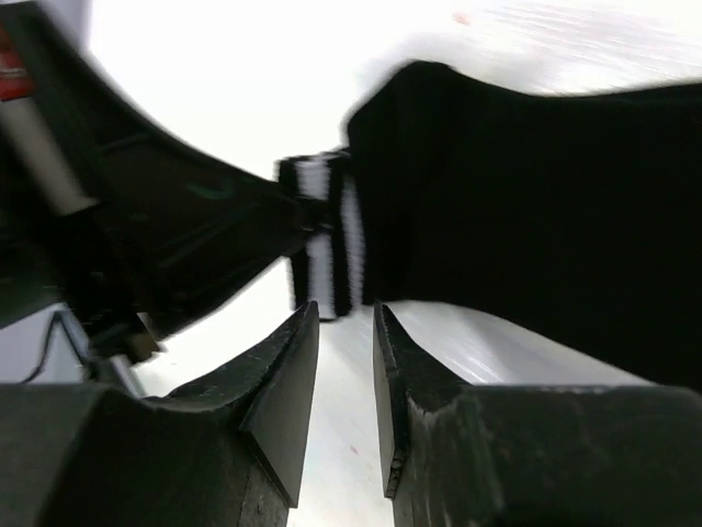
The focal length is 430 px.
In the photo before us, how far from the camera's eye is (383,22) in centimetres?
19.2

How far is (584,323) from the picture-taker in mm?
139

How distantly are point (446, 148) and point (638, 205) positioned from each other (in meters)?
0.07

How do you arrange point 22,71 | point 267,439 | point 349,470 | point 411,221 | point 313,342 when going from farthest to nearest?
point 349,470
point 411,221
point 313,342
point 22,71
point 267,439

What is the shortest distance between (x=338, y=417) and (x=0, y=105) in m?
0.19

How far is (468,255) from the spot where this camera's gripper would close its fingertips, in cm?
5.4

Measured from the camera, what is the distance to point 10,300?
4.60 inches

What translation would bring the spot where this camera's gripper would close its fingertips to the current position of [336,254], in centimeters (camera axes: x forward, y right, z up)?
(4.4, -0.5, 2.2)

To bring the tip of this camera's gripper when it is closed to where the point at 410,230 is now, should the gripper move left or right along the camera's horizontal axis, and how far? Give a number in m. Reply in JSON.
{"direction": "right", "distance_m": 0.027}

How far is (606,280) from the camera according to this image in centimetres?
13.4

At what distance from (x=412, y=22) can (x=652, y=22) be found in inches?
3.55

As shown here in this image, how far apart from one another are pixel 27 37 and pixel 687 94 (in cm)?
17.3

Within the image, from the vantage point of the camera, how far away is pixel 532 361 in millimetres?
154

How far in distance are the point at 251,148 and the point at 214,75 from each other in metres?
0.07

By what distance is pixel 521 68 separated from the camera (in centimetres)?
15.1

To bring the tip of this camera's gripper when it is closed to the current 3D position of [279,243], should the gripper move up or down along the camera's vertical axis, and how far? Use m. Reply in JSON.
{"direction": "up", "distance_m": 0.026}

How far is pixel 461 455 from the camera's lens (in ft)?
0.12

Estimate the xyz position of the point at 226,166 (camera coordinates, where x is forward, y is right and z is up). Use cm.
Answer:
(15.8, -4.9, 3.5)

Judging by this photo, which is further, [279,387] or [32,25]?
[32,25]

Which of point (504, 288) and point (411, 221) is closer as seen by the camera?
point (504, 288)

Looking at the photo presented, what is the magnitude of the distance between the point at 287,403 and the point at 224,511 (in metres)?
0.03

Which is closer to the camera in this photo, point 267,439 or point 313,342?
point 267,439

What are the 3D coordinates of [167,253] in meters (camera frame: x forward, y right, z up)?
(0.144, -0.065, 0.003)

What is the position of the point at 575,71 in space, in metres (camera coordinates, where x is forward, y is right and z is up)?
(0.139, 0.070, 0.062)

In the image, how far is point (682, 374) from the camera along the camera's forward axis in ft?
0.40

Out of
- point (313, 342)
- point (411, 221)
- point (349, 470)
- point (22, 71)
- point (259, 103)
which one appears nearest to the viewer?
point (22, 71)

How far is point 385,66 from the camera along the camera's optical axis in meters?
0.19
